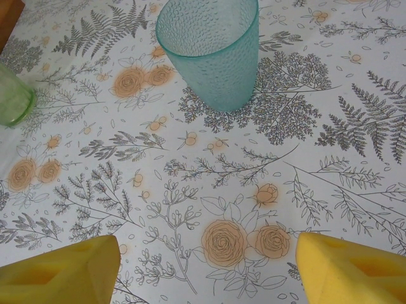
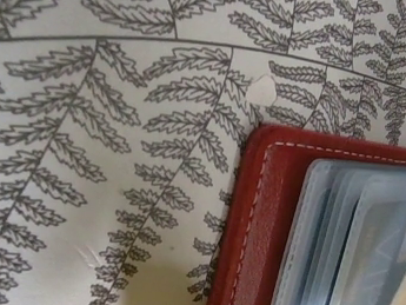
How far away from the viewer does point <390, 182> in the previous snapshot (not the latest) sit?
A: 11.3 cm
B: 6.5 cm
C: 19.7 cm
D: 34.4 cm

C

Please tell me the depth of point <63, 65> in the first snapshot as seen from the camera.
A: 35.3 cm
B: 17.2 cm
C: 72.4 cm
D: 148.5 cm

A

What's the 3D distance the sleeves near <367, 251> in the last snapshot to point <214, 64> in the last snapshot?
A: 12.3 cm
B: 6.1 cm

B

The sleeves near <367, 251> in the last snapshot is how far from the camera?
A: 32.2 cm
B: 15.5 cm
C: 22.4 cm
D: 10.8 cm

D

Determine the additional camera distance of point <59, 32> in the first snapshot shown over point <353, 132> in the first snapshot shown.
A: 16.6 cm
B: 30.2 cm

A

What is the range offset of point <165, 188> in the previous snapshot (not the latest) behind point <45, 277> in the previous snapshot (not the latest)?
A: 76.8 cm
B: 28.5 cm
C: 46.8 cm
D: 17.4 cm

D

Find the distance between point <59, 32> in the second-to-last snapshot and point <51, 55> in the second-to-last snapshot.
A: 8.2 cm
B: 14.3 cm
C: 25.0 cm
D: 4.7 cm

D

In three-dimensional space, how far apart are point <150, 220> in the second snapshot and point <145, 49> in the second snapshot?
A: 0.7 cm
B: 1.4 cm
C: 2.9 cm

C

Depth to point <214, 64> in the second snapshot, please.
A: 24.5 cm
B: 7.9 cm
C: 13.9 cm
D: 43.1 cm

B

